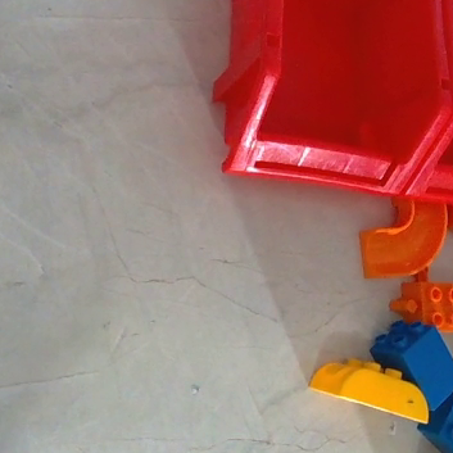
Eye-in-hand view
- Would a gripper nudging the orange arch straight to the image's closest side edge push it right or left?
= right
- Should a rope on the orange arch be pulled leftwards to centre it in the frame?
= yes
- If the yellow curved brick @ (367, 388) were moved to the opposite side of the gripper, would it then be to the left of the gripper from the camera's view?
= yes
